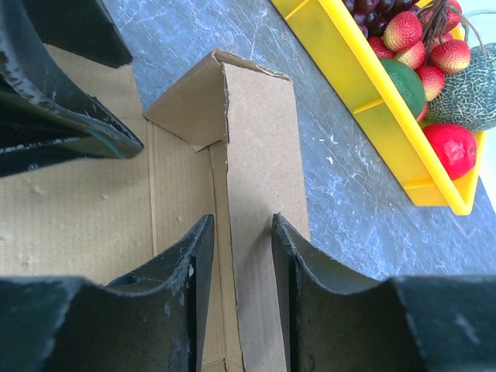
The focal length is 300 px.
<question>Compared with panning right, does panning the camera left carry less or more chance of the melon seen at x=466, y=102 blocking the middle of the view?</question>
<answer>less</answer>
<question>To tap the melon seen at x=466, y=102 on the edge nearest to the gripper, which edge should the gripper aim for, left or right as seen by the camera?</question>
<answer>left</answer>
